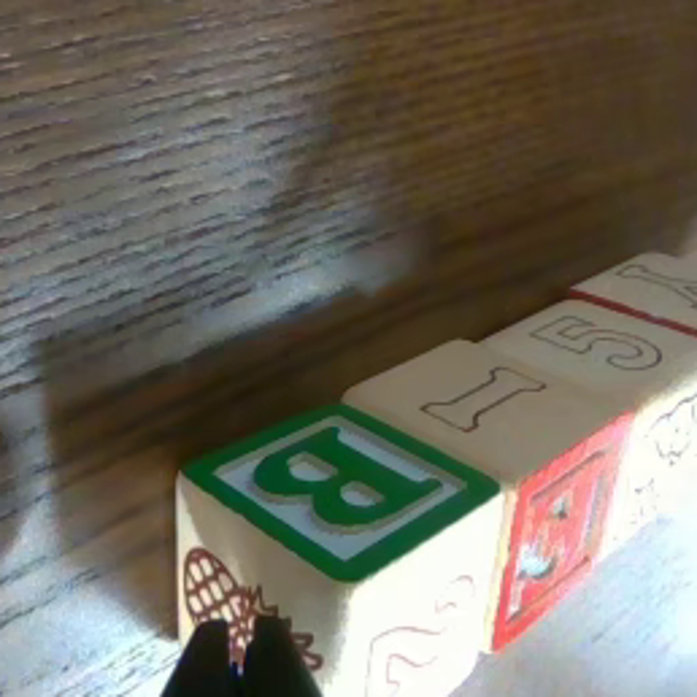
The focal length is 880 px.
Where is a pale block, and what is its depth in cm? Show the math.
Pixel: (620, 355)
Edges: (574, 300), (674, 482)
Span in pixels = √((674 − 574)² + (482 − 300)²) = 208 px
Physical span ≈ 3.4 cm
Distance from the camera = focal length × physical span ÷ span in pixels = 880 × 3.4 ÷ 208 = 14.4 cm
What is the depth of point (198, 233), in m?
0.10
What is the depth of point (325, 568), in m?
0.09
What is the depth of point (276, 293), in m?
0.11
